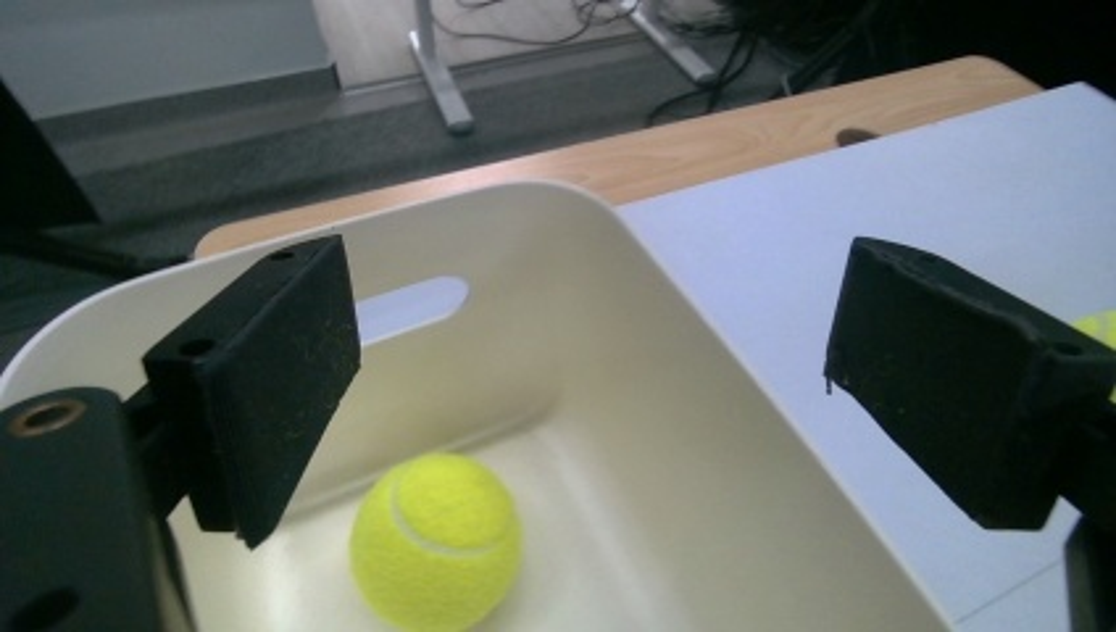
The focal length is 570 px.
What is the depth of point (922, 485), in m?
0.291
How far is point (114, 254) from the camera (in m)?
1.150
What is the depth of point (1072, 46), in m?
1.125
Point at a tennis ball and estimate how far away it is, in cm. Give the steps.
Location: (435, 535)
Opposite edges: (351, 542), (519, 542)
Span in pixels = 519 - 351 = 168 px
Actual span ~ 6.5 cm
Distance from the camera = focal length * actual span / span in pixels = 570 * 6.5 / 168 = 22.1 cm
